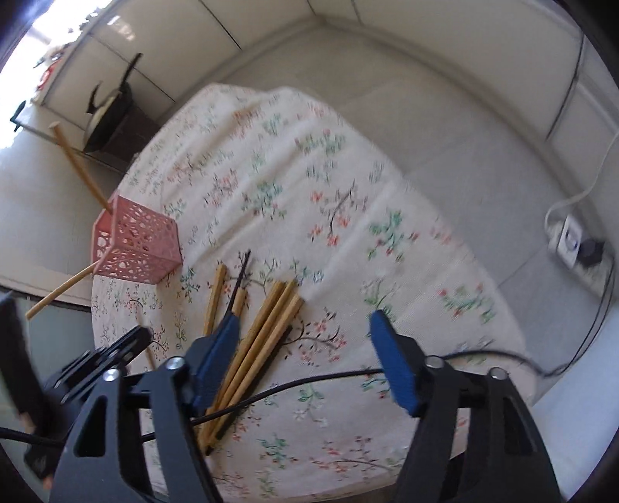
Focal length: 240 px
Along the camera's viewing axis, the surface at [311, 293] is 19 cm out.
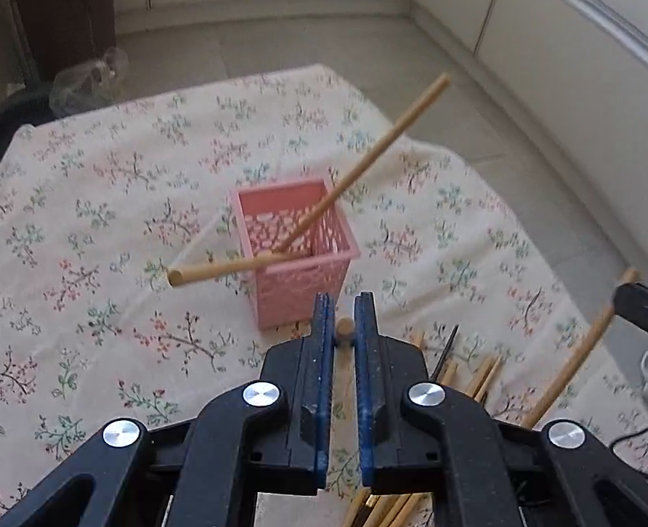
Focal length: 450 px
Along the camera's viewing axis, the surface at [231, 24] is 116 cm out.
